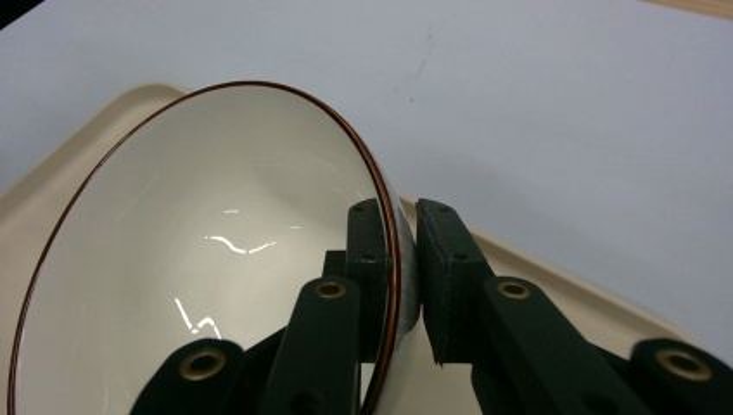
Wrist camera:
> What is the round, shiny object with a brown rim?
A white bowl
> how far apart the bowl @ [215, 260] and the surface at [334, 208]
Tell me briefly.
1.9 inches or so.
> checking depth order, the surface at [412, 395] or the surface at [652, 184] nearer the camera? Answer in a sentence.
The surface at [412, 395] is closer to the camera.
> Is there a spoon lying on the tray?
No, there is no spoon visible on the tray.
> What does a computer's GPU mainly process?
Graphics and images
> From this vantage point, how far off is the bowl @ [215, 260]? Answer in a sentence.
The depth is 5.2 inches.
> 20 inches: is the surface at [146, 90] farther than that from the camera? Reply YES or NO.
NO
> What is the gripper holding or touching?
The gripper has its fingers on either side of the rim of a white bowl.
